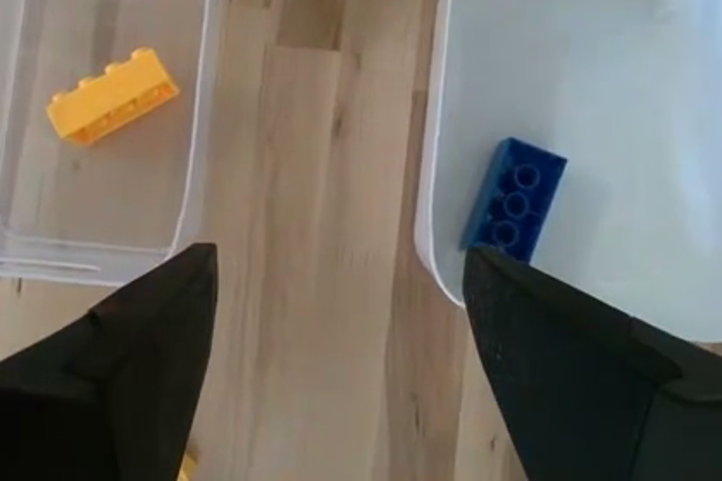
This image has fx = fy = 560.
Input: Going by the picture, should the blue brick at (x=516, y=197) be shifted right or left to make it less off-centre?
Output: Left.
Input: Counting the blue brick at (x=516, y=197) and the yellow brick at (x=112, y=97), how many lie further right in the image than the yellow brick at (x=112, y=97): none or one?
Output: One.
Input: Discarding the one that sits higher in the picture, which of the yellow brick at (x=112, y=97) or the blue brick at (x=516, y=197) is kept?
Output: The blue brick.
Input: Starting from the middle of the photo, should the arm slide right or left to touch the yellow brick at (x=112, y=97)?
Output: Left.
